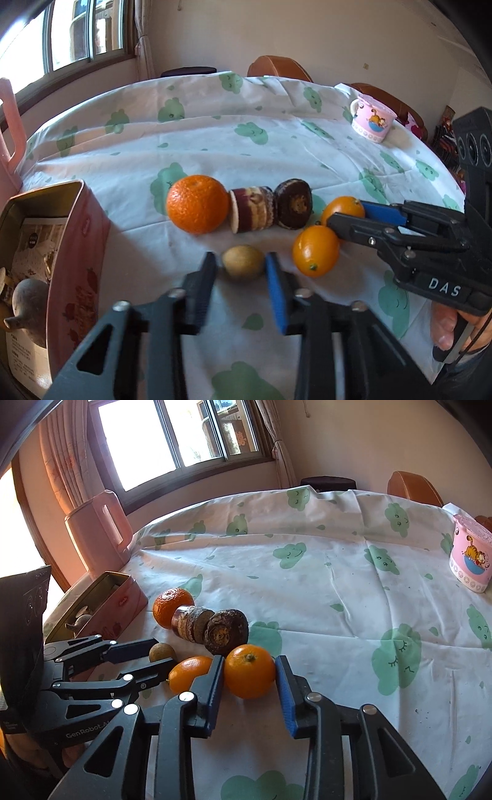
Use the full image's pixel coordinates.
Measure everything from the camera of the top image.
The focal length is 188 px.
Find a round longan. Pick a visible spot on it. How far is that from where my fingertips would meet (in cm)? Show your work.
Where the fingertips would meet: at (240, 259), depth ≈ 13.1 cm
Round longan: at (243, 263), depth ≈ 10.7 cm
Forward = object depth − fingertip depth = 10.7 − 13.1 = -2.4 cm
Right of the fingertips ≈ 0.2 cm
Down from the fingertips ≈ -0.4 cm
Distance = √(forward² + right² + down²) = √((-2.4)² + 0.2² + (-0.4)²) = 2.4 cm
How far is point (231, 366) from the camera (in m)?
0.082
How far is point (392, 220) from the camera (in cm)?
11.8
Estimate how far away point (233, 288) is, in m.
0.116
